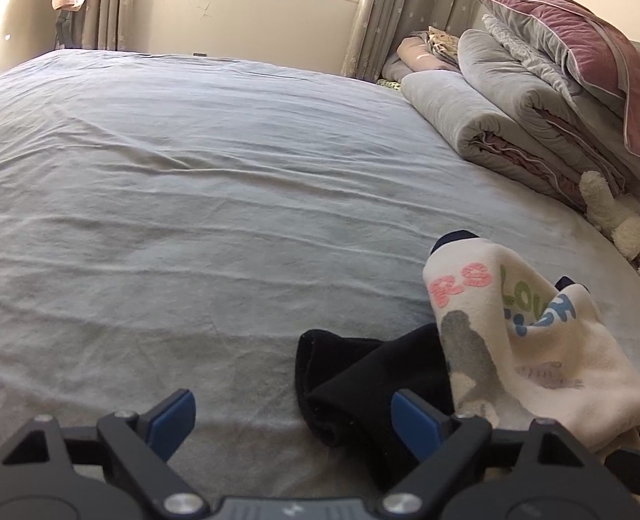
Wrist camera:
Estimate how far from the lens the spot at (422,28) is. 2.043 m from the camera.
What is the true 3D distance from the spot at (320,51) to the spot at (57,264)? ~2.374 m
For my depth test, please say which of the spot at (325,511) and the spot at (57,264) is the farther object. The spot at (57,264) is the more distant one.
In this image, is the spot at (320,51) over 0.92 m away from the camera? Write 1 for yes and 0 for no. 1
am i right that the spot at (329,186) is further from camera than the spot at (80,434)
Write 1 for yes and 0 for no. 1
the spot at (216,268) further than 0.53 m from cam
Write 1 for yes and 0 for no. 0
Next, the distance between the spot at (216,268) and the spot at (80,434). Roughly 0.203 m in a straight line.
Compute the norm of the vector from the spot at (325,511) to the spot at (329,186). 0.407 m or so.
